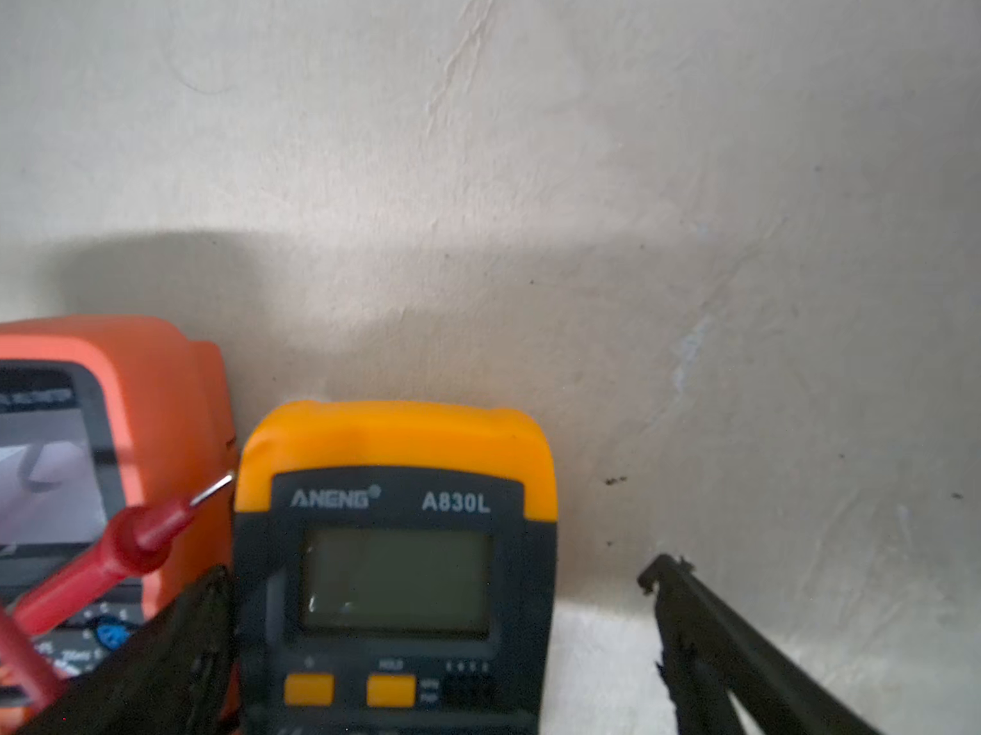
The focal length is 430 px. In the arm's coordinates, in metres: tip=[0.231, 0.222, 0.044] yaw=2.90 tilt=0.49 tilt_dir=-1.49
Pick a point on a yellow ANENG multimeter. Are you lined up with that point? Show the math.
Yellow ANENG multimeter: pixel (397, 501)
Going straight down, the gripper lands at: (447, 593)
Error right in the image ~ -0.009 m
Error up in the image ~ 0.021 m
Image right, in the arm's axes = (cos(yaw), sin(yaw)) = (cos(2.90), sin(2.90)) = (-0.971, 0.239)
Image up, in the arm's axes = (-sin(yaw), cos(yaw)) = (-0.239, -0.971)
Move = error right * image right + error up * image up = -0.009 * (-0.971, 0.239) + 0.021 * (-0.239, -0.971) = (0.004, -0.023) m
New position = tip + move = (0.231, 0.222) + (0.004, -0.023) = (0.235, 0.199) m
Distance to move = sqrt(0.004**2 + (-0.023)**2) = 0.023 m
Lined up (within 0.02 m)? 0.023 >= 0.02, so no
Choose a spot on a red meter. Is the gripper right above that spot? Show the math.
Red meter: pixel (9, 429)
Going straight down, the gripper lands at: (447, 593)
Error right in the image ~ -0.097 m
Error up in the image ~ 0.033 m
Image right, in the arm's axes = (cos(yaw), sin(yaw)) = (cos(2.90), sin(2.90)) = (-0.971, 0.239)
Image up, in the arm's axes = (-sin(yaw), cos(yaw)) = (-0.239, -0.971)
Move = error right * image right + error up * image up = -0.097 * (-0.971, 0.239) + 0.033 * (-0.239, -0.971) = (0.086, -0.055) m
New position = tip + move = (0.231, 0.222) + (0.086, -0.055) = (0.317, 0.167) m
Distance to move = sqrt(0.086**2 + (-0.055)**2) = 0.102 m
Lined up (within 0.02 m)? 0.102 >= 0.02, so no
